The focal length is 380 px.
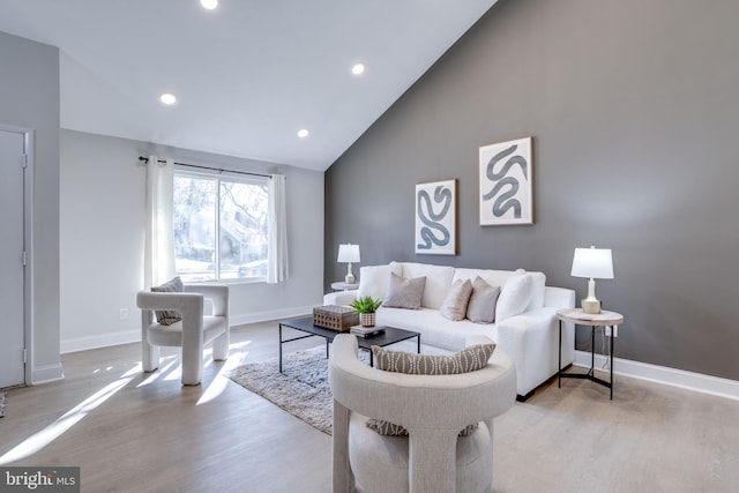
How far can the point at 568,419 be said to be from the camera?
8.48 ft

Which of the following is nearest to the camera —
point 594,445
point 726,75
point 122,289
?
point 594,445

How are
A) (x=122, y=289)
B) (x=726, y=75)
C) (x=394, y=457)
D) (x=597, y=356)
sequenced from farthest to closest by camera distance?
(x=122, y=289)
(x=597, y=356)
(x=726, y=75)
(x=394, y=457)

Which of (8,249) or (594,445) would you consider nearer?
(594,445)

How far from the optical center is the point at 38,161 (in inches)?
127

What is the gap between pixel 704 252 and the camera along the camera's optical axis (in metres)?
3.03

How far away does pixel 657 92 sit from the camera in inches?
127

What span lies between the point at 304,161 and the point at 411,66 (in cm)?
218

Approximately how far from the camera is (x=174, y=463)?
2066 mm

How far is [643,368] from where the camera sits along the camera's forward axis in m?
3.34

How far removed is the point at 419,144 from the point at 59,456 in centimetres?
454

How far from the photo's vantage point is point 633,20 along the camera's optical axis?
131 inches

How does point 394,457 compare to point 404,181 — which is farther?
point 404,181

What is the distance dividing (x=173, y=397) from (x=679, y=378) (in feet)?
13.5

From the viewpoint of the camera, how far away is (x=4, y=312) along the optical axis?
3092 mm

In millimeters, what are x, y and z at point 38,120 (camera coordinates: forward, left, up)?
(3211, 2810, 1069)

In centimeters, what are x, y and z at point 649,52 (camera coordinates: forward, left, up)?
(327, -242, 168)

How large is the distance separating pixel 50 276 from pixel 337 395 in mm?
3274

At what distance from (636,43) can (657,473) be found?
3.38 metres

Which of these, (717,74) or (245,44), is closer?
(717,74)

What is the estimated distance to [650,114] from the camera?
327 centimetres

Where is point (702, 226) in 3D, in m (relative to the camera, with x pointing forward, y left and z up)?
(3.04, -2.68, 0.16)

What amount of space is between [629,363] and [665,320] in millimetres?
496
